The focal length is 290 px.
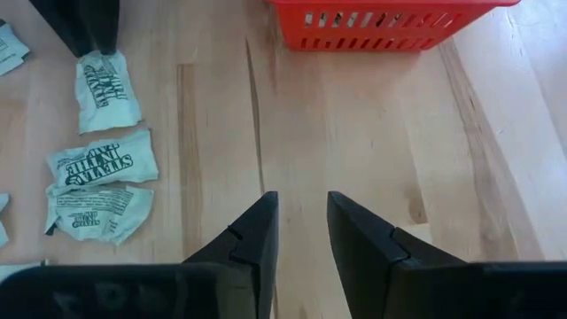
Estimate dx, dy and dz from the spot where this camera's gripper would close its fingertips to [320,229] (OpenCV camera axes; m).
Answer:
(0.010, 0.019, 0.043)

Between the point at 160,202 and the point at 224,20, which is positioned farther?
the point at 224,20

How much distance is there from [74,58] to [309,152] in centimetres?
15.4

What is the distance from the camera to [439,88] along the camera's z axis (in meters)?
0.173

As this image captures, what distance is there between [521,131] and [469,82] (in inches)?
1.60

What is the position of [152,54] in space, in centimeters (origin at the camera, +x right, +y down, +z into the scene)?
(-7.9, -6.4, 17.6)

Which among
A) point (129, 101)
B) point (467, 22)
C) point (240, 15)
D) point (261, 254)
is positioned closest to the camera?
point (261, 254)

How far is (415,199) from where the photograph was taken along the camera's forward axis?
15.7 centimetres

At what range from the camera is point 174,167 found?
16.0 cm

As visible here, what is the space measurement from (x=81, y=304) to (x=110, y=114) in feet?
0.486

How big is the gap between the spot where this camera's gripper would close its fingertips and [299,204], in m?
0.047

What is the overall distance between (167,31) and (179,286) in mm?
183

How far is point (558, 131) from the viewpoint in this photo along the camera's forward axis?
16.7 cm

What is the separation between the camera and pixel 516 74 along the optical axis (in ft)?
0.578

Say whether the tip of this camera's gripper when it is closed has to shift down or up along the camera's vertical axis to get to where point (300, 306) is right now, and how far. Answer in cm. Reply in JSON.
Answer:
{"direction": "down", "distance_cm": 5.5}

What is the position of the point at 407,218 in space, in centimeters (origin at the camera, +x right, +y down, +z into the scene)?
(6.8, 3.2, 15.4)

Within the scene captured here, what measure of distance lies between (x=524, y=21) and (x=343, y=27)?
13.5 centimetres

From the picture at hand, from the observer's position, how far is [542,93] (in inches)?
6.81

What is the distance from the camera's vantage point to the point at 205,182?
0.158 meters

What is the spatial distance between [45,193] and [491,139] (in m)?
0.251

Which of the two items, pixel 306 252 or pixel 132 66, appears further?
pixel 132 66

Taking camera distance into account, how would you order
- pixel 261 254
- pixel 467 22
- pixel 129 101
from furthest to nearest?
1. pixel 129 101
2. pixel 467 22
3. pixel 261 254

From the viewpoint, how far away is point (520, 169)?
16.1cm

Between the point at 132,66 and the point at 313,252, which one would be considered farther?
the point at 132,66

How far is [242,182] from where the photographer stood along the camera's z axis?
0.519 feet

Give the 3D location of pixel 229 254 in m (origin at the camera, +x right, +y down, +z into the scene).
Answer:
(-0.011, 0.021, 0.062)

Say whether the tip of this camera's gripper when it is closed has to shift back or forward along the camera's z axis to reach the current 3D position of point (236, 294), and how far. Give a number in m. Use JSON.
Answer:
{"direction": "back", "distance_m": 0.065}
